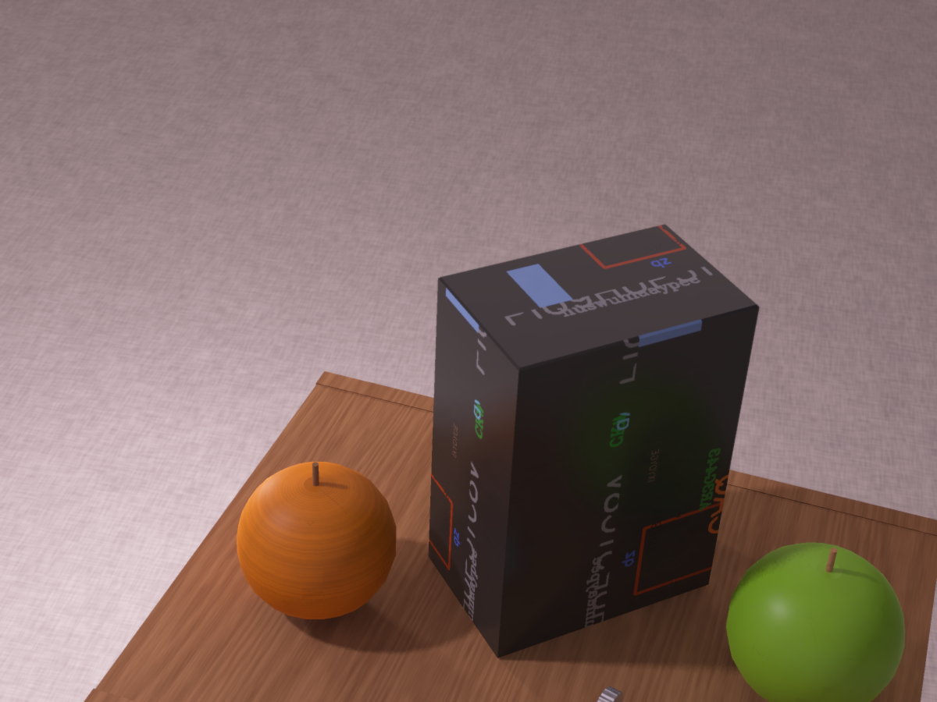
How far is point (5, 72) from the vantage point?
2159 millimetres

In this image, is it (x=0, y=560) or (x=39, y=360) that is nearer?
(x=0, y=560)

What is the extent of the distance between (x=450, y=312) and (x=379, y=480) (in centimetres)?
15.0

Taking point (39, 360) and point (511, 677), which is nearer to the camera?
point (511, 677)

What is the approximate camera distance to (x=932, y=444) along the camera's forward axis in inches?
60.98

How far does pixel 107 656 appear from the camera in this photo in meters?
1.270

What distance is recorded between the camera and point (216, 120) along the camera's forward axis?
206.5 centimetres

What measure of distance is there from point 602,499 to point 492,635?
7.4 centimetres

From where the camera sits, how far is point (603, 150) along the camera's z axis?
203.9cm

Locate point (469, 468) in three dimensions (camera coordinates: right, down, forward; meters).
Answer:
(0.000, 0.045, 0.581)

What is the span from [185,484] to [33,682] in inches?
10.48

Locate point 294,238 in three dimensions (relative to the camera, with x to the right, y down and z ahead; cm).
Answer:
(-20.9, -13.6, 182.5)

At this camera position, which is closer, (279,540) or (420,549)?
(279,540)

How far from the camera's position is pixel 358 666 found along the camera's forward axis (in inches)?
23.48

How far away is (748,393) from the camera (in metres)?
1.607

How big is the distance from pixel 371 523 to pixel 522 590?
64 mm

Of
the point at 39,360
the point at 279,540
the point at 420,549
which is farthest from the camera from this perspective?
the point at 39,360

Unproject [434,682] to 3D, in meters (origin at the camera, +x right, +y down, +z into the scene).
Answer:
(-0.013, 0.129, 0.591)

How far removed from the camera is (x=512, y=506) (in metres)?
0.556

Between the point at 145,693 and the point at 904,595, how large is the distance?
1.033 ft

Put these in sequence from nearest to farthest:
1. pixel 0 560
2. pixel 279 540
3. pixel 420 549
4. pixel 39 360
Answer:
pixel 279 540 < pixel 420 549 < pixel 0 560 < pixel 39 360

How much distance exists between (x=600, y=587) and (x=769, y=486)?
127mm

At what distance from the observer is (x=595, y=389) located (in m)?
0.542
